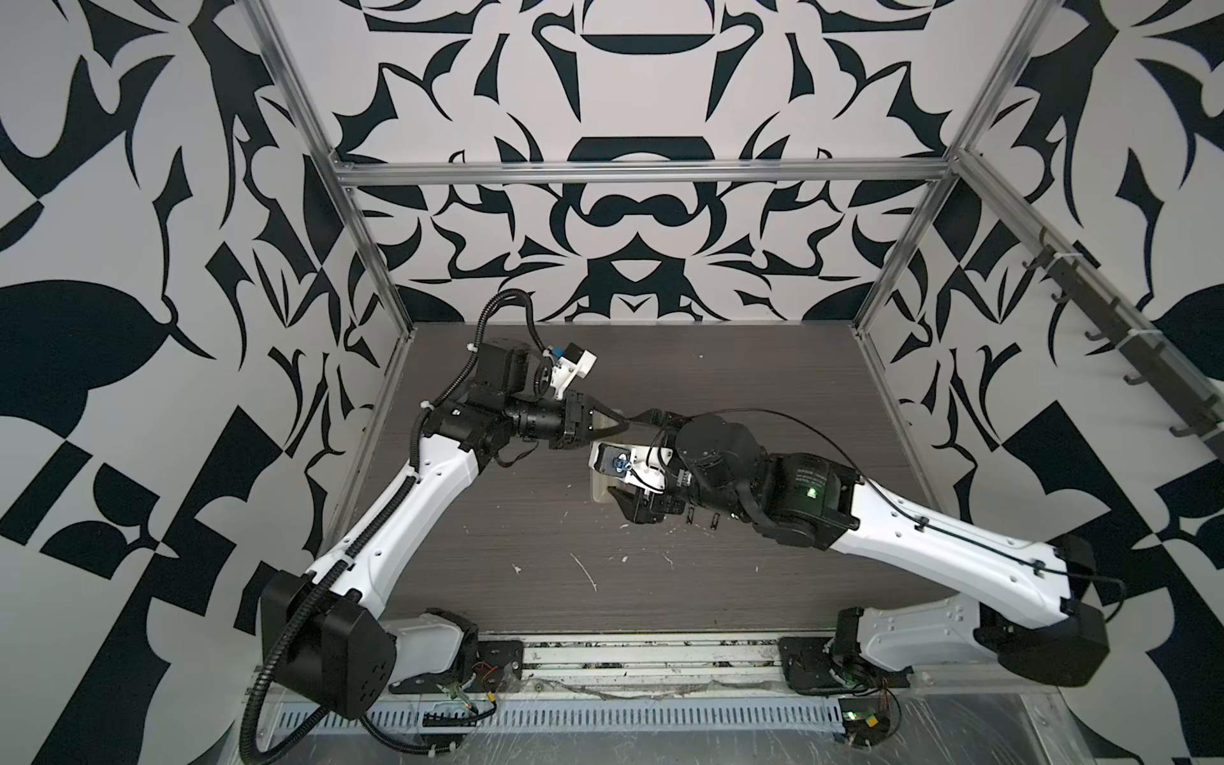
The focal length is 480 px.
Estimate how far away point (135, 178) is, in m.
0.567
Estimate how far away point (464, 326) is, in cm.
126.3
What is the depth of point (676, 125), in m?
0.904
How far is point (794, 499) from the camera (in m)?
0.451
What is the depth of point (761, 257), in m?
1.135
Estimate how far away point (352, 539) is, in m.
0.439
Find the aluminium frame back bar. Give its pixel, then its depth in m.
(353, 174), 0.942 m
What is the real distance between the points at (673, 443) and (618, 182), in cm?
69.1
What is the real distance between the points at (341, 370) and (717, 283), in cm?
86.4
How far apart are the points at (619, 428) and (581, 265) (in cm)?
57.5
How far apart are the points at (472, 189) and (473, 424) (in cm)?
64.2
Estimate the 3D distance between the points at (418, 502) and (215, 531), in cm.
43.5
